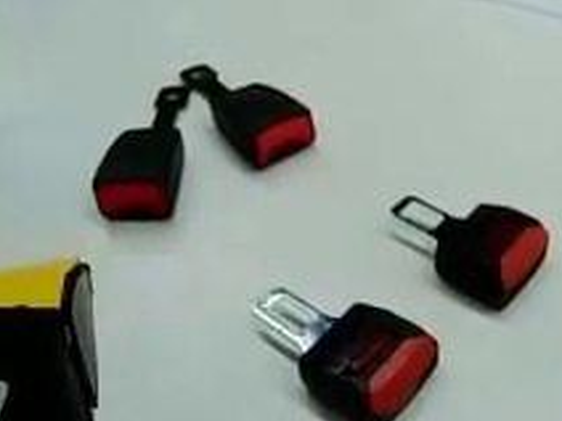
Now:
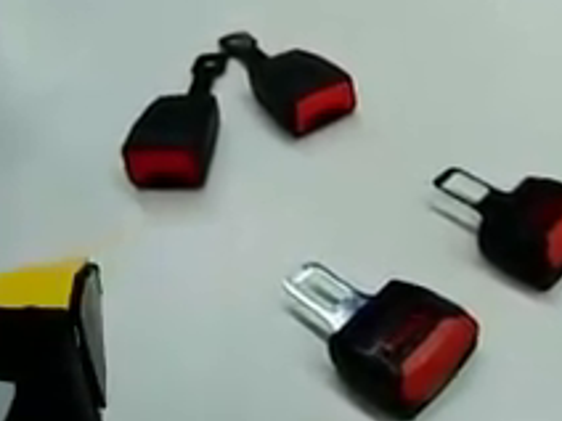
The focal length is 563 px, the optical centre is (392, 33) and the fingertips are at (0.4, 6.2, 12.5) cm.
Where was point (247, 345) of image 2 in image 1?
[220, 367]
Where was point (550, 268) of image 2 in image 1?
[503, 290]
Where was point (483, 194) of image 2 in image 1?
[439, 221]
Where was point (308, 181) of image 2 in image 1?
[271, 211]
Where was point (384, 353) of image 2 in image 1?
[351, 372]
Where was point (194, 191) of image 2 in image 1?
[162, 222]
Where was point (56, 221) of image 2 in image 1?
[29, 250]
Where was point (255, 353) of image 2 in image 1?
[228, 374]
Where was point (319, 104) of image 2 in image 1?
[279, 137]
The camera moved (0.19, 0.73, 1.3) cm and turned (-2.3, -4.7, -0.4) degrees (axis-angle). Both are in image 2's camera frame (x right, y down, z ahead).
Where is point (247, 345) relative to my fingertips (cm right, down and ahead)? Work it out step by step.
In image 1: (220, 367)
Lens distortion: too large to triangulate
Depth ≈ 22.1 cm
Right of the camera ≈ -6.6 cm
Down from the camera ≈ 14.2 cm
From the fingertips = (right, down, depth) - fingertips = (-6.6, 14.2, 22.1) - (0.4, 6.2, 12.5) = (-7.0, 8.0, 9.6) cm
Would closing now pinch that exact spot? no
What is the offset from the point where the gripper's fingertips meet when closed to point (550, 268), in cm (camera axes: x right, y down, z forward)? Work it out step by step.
In image 1: (503, 290)
Lens distortion: too large to triangulate
Depth ≈ 23.7 cm
Right of the camera ≈ 7.3 cm
Down from the camera ≈ 10.9 cm
From the fingertips = (right, down, depth) - fingertips = (7.3, 10.9, 23.7) - (0.4, 6.2, 12.5) = (6.9, 4.7, 11.2) cm
Would closing now pinch that exact spot? no
